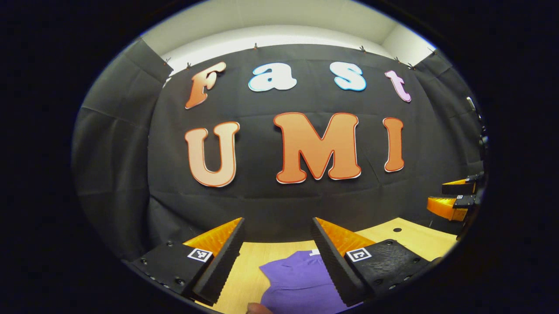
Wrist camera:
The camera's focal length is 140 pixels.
Query: Camera distance of the spot at (323, 150) (millimetres)? A rough figure will do.
Result: 565 mm
Query: Check whether the distance from the camera to the spot at (333, 109) is below 900 mm. Answer yes or no.
Result: Yes
Query: does the spot at (247, 193) exceed 300 mm in distance from the camera
Answer yes or no.
Result: Yes
Query: Judge whether the spot at (305, 89) lies more than 330 mm away from the camera. Answer yes or no.
Result: Yes
Query: Say the depth of the spot at (309, 69). (in millimetres) A rough figure will do.
Result: 600 mm
Query: Judging from the image, how far is the spot at (247, 193) from the spot at (227, 150) (millimetres)? A rough figure will do.
Result: 244 mm
Query: Distance from the spot at (323, 150) to the spot at (178, 88) (millimetres)? A rough figure will do.
Result: 1031 mm
